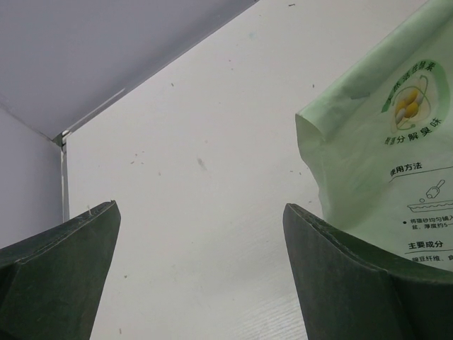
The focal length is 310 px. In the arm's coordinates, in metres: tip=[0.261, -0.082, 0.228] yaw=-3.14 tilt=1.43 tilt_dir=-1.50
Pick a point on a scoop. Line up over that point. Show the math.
Scoop: at (433, 191)
Going straight down, the gripper lands at: (304, 285)
Offset right in the image: about 0.110 m
Offset up in the image: about 0.022 m
Image right, in the arm's axes = (cos(yaw), sin(yaw)) = (cos(-3.14), sin(-3.14)) = (-1.000, -0.002)
Image up, in the arm's axes = (-sin(yaw), cos(yaw)) = (0.002, -1.000)
Move = offset right * image right + offset up * image up = 0.110 * (-1.000, -0.002) + 0.022 * (0.002, -1.000) = (-0.110, -0.022) m
New position = tip + move = (0.261, -0.082) + (-0.110, -0.022) = (0.151, -0.104) m
Length of the move = sqrt((-0.110)^2 + (-0.022)^2) = 0.112 m
Already lined up (within 0.02 m)? 0.112 >= 0.02, so no
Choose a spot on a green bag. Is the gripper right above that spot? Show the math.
Green bag: at (402, 130)
Going straight down, the gripper lands at: (304, 285)
Offset right in the image: about 0.101 m
Offset up in the image: about 0.052 m
Image right, in the arm's axes = (cos(yaw), sin(yaw)) = (cos(-3.14), sin(-3.14)) = (-1.000, -0.002)
Image up, in the arm's axes = (-sin(yaw), cos(yaw)) = (0.002, -1.000)
Move = offset right * image right + offset up * image up = 0.101 * (-1.000, -0.002) + 0.052 * (0.002, -1.000) = (-0.101, -0.052) m
New position = tip + move = (0.261, -0.082) + (-0.101, -0.052) = (0.160, -0.134) m
Length of the move = sqrt((-0.101)^2 + (-0.052)^2) = 0.114 m
Lined up (within 0.02 m)? 0.114 >= 0.02, so no
